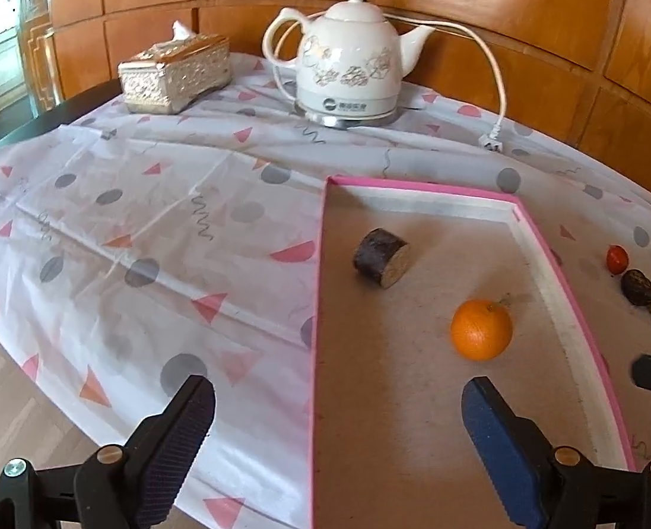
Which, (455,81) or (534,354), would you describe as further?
(455,81)

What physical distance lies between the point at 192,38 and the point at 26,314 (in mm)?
500

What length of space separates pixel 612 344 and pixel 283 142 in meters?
0.409

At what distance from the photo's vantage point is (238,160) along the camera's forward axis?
37.8 centimetres

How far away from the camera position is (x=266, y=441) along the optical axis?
0.182 metres

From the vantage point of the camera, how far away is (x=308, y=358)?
22.0cm

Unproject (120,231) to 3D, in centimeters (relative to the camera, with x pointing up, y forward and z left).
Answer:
(3.2, 29.9, 18.9)

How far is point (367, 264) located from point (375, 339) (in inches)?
2.07

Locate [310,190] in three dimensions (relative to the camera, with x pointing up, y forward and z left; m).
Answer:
(0.072, 0.352, 0.015)

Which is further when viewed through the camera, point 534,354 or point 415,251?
point 415,251

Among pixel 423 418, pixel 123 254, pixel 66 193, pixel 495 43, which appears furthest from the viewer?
pixel 495 43

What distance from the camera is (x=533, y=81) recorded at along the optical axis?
1.463ft

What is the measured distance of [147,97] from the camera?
0.487 meters

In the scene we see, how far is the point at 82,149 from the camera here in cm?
42.7

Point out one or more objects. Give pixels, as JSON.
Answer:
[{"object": "pink-rimmed tray", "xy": [321, 341]}]

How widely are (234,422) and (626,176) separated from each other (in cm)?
65.6

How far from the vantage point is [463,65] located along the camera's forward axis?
19.12 inches

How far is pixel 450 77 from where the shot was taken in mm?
508
